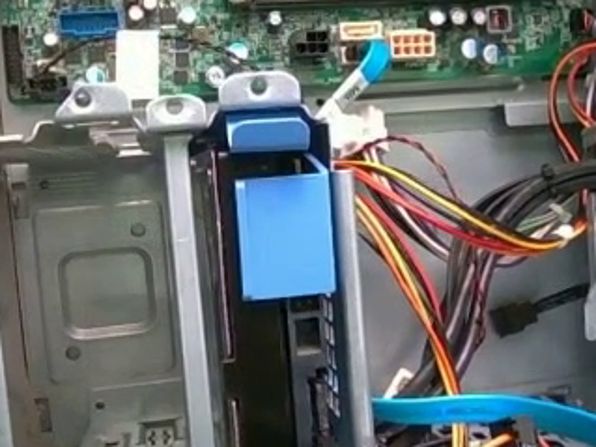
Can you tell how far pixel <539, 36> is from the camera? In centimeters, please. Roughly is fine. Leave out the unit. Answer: 32
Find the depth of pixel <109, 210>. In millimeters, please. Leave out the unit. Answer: 305
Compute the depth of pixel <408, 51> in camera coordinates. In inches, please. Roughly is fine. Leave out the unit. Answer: 12
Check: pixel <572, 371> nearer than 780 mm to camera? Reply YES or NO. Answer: YES
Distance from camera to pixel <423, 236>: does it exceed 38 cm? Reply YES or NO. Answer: NO
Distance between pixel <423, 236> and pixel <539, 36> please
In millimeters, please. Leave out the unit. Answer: 109
